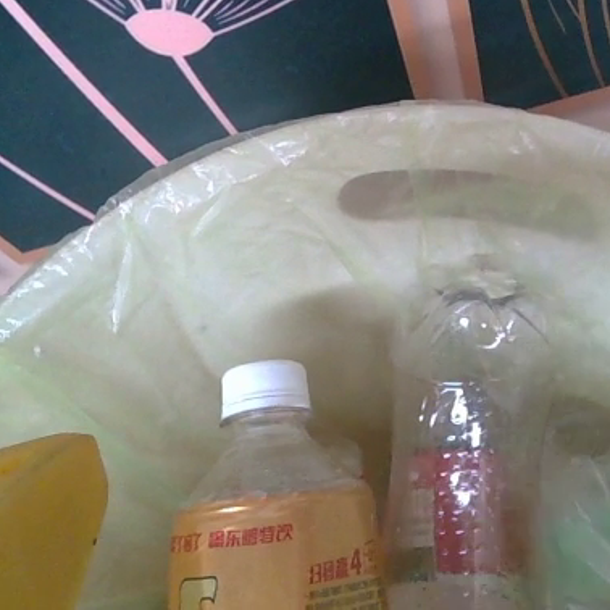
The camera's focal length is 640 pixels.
Is the white cap at <271, 383> located up or down from the orange-label bottle, as seen in the picture? up
Say the robot moves its gripper 0.3 m forward in the direction it's pointing. Would the fingertips end up past where they'd be level with the white cap at <271, 383>? (yes/no) yes
is the orange-label bottle right of the gripper? (yes/no) no
Is the white cap at <271, 383> to be moved right or left in the image to line up with the gripper, which stays still? right
